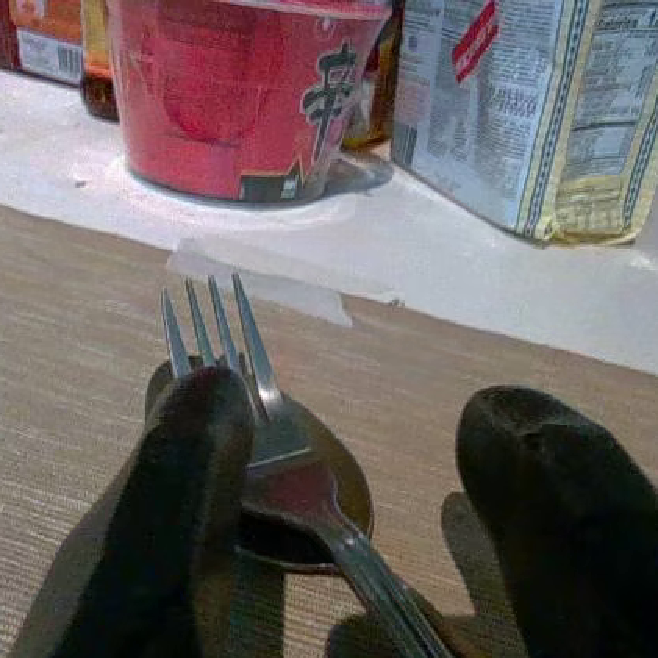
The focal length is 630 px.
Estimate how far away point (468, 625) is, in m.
0.113
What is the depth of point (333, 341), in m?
0.191
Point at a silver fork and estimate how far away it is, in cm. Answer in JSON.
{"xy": [293, 485], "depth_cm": 13.2}
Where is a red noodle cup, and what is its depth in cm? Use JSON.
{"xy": [236, 89], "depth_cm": 25.0}
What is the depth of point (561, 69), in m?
0.255
